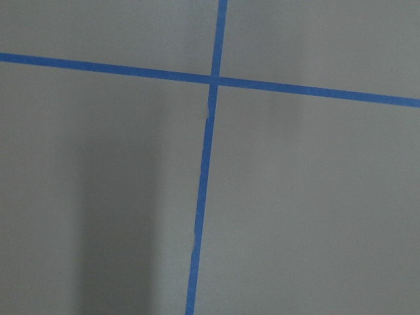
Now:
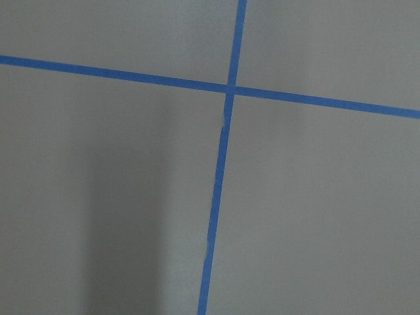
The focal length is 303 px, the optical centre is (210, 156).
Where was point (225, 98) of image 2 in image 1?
[209, 89]
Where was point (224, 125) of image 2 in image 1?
[208, 117]
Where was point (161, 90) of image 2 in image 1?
[144, 82]
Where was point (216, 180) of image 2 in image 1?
[202, 172]
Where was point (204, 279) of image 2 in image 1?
[192, 271]
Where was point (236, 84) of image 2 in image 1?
[220, 75]
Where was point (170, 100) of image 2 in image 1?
[153, 92]
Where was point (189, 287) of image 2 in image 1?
[177, 280]
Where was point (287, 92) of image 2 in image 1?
[272, 82]
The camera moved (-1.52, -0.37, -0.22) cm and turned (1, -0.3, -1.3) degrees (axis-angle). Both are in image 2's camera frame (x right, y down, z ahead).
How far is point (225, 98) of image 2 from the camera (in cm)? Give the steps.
Same point in image 1: (209, 89)
Lens distortion: small
With the camera's turn undone = (209, 89) rotated by (-1, 0.3, 1.3) degrees = (212, 95)
Parallax in x = 212 - 225 = -13 px
Pixels from centre = 212 - 210 = 2 px
Depth = (focal length * move right - pixels from centre * move ahead) / parallax = (303 * (-1.52) - 2 * (-0.22)) / (-13) = (-460.56 - (-0.44)) / (-13) = -460.12 / (-13) = 35.4 cm
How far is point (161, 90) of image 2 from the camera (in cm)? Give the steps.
Same point in image 1: (144, 82)
Lens distortion: small
With the camera's turn undone = (144, 82) rotated by (-1, 0.3, 1.3) degrees = (148, 86)
Parallax in x = 148 - 161 = -13 px
Pixels from centre = 148 - 210 = -62 px
Depth = (focal length * move right - pixels from centre * move ahead) / parallax = (303 * (-1.52) - (-62) * (-0.22)) / (-13) = (-460.56 - 13.64) / (-13) = -474.2 / (-13) = 36.5 cm
